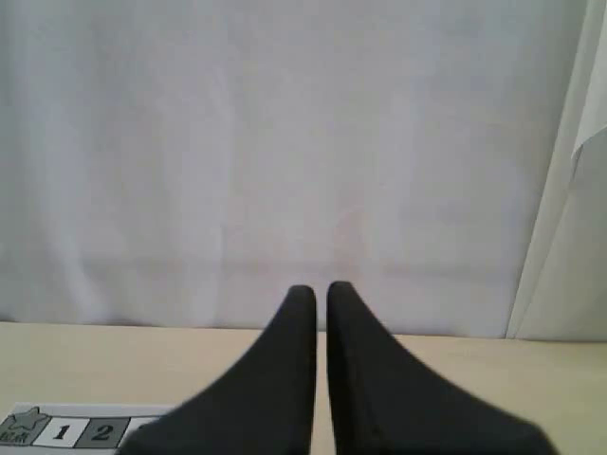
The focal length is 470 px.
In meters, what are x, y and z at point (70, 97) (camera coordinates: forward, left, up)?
(0.671, 0.330, 0.159)

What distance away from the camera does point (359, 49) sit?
0.637 metres

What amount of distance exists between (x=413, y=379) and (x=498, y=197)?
68.2 centimetres

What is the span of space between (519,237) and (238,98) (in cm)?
46.6

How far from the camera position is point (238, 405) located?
6.5cm

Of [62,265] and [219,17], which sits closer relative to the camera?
[219,17]

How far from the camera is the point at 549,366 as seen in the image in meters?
0.691

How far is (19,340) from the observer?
72.2 cm

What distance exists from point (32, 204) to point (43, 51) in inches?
9.02

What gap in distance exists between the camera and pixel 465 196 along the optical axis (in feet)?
2.284

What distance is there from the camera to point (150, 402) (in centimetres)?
58.9

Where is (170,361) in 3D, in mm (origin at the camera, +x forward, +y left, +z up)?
(675, 190, -220)

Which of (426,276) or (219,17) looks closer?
(219,17)

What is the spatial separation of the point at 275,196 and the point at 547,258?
42.1 cm

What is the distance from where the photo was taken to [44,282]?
0.765m

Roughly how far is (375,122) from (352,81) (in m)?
0.066

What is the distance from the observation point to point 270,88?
2.157 feet

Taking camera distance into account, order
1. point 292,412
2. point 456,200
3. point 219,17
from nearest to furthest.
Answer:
1. point 292,412
2. point 219,17
3. point 456,200

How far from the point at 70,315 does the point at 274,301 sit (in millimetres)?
341

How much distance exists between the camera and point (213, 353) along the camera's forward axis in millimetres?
700

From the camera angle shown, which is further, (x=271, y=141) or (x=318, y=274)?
(x=318, y=274)

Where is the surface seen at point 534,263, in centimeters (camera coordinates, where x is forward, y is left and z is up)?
(71.7, -35.2, -8.4)

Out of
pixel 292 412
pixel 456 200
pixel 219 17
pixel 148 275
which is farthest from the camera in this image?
pixel 148 275
